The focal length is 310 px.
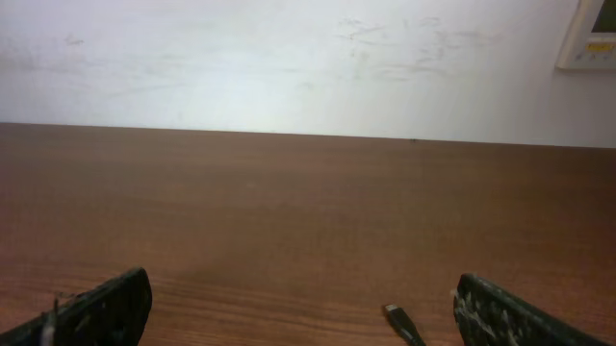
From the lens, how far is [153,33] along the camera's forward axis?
57.9 cm

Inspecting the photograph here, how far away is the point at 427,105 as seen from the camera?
581mm

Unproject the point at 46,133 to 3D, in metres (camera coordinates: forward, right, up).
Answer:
(0.657, -0.550, 0.084)

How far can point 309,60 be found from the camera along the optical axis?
56.9 centimetres

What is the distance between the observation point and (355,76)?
0.57 meters

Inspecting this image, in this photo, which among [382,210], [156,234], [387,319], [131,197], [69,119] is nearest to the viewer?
[387,319]

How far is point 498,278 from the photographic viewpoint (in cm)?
31.6

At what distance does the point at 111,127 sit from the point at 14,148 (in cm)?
16.6

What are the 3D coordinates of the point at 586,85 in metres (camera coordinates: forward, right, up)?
(0.531, 0.482, 0.150)

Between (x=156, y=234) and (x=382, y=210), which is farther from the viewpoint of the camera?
(x=382, y=210)

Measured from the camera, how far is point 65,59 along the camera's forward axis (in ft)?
2.05

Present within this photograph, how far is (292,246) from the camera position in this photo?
35.8cm

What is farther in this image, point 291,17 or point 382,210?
point 291,17

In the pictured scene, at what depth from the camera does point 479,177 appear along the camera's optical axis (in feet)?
1.60

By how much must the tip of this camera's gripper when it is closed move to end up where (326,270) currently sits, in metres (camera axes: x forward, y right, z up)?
(0.231, 0.023, -0.068)

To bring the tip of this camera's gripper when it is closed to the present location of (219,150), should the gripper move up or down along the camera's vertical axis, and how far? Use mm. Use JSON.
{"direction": "up", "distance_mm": 75}

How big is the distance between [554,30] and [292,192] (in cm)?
49.6

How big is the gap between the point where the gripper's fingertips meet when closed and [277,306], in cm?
21.5

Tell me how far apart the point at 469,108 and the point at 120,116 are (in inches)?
27.90

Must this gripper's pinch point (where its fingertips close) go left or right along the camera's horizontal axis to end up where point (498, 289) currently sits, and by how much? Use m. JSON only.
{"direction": "right", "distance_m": 0.049}

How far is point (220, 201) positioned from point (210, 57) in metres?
0.31

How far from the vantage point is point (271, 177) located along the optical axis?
493 mm

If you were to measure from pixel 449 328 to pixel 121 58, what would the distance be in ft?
2.28

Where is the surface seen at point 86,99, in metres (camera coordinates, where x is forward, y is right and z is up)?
(0.662, -0.469, 0.156)

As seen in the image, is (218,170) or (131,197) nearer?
(131,197)

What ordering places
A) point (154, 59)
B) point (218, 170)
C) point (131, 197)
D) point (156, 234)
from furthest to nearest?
1. point (154, 59)
2. point (218, 170)
3. point (131, 197)
4. point (156, 234)

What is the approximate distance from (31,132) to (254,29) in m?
0.54
